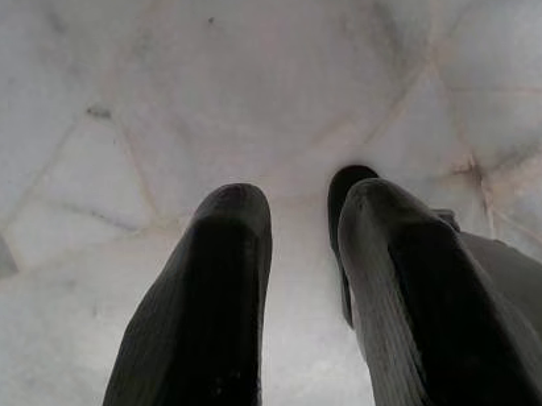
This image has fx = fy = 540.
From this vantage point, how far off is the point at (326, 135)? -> Roughly 65.6 cm
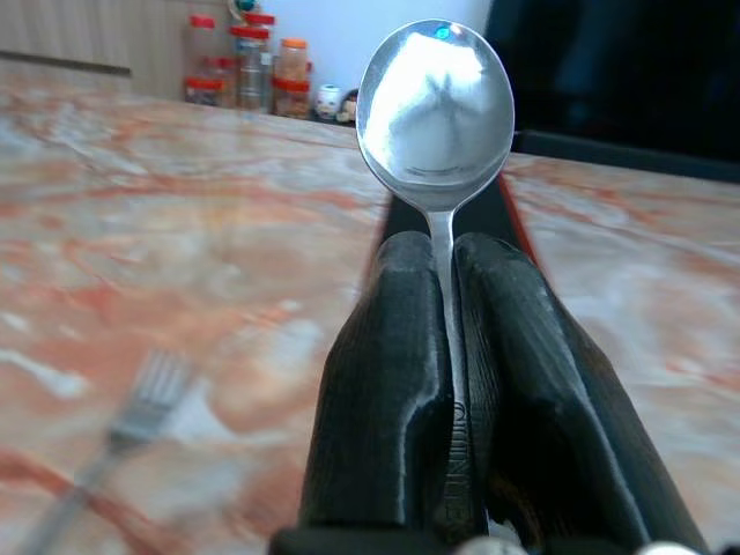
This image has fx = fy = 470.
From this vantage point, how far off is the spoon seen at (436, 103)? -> Roughly 12.0 cm
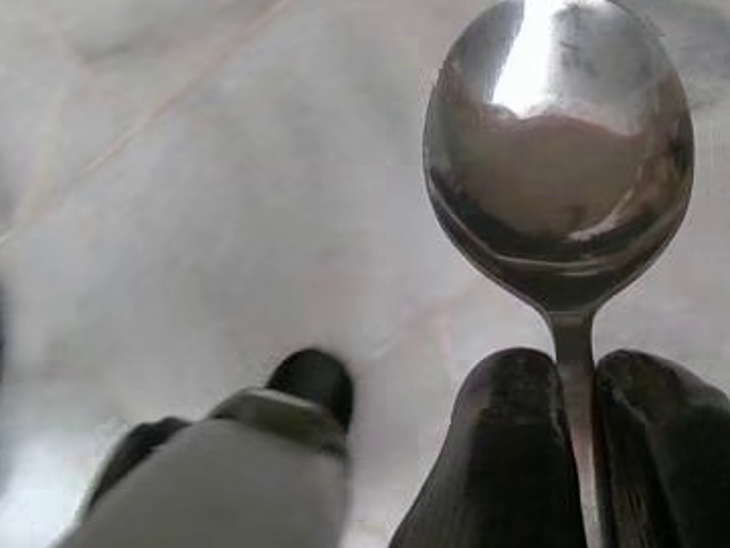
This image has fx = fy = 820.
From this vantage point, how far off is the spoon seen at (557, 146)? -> Roughly 10.4 cm
